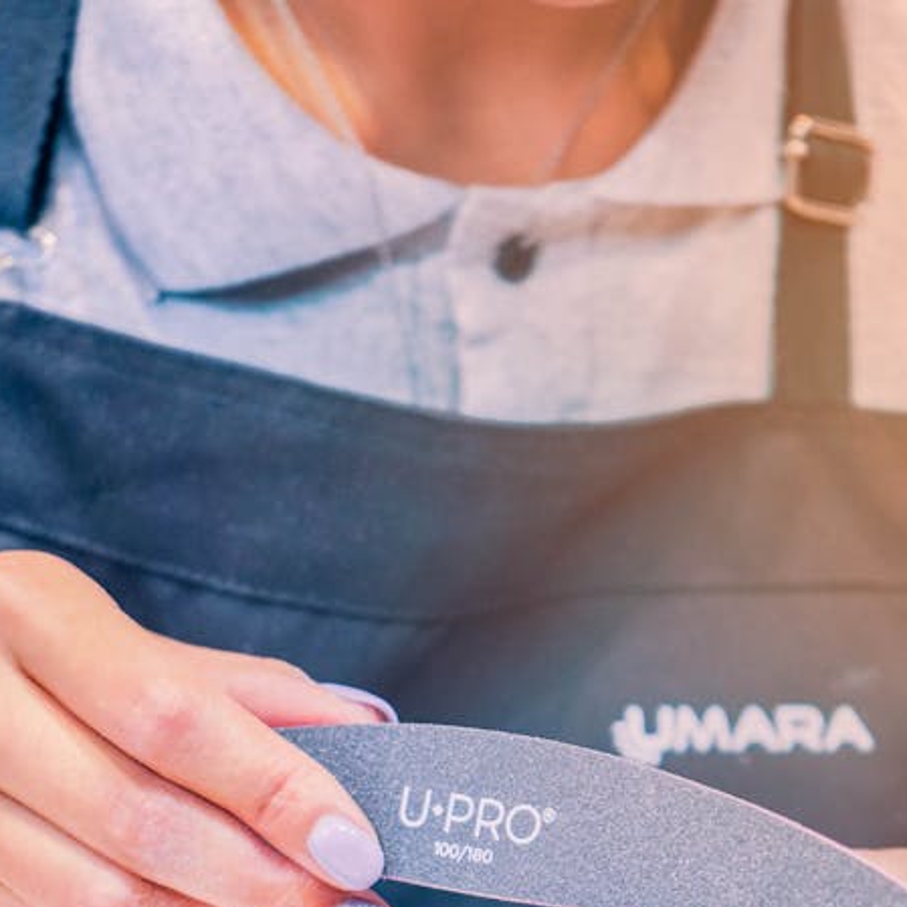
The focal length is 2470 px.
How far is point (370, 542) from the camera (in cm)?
71.9
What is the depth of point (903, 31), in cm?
77.7
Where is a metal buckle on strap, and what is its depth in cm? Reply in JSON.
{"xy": [798, 166], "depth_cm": 77.6}
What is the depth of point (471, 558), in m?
0.736
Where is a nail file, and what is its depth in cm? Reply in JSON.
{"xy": [611, 839], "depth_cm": 55.4}
